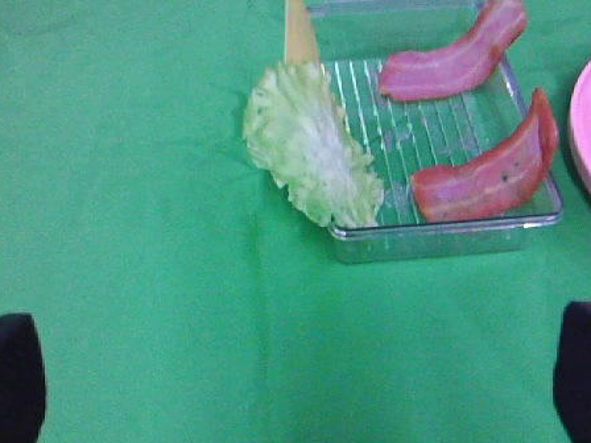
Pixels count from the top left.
The camera's distance to the lettuce comes out to 37.5 centimeters.
In the left-right direction, the lettuce is displaced from the claw by 0.4 centimeters right.
